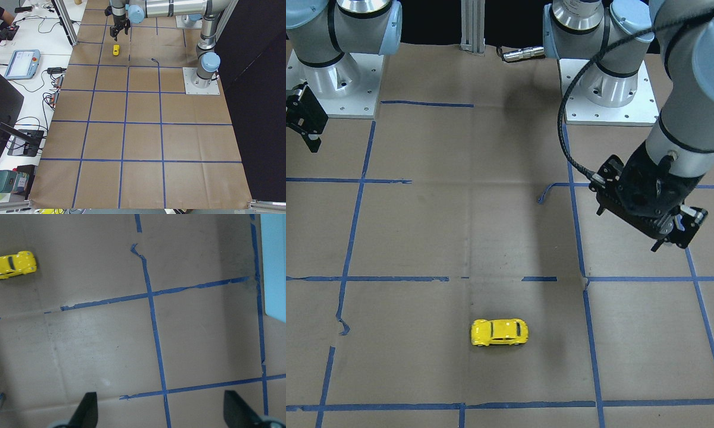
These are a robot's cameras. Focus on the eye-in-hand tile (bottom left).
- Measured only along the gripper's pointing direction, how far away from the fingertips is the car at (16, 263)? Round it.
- 30 cm
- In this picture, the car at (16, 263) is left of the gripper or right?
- left
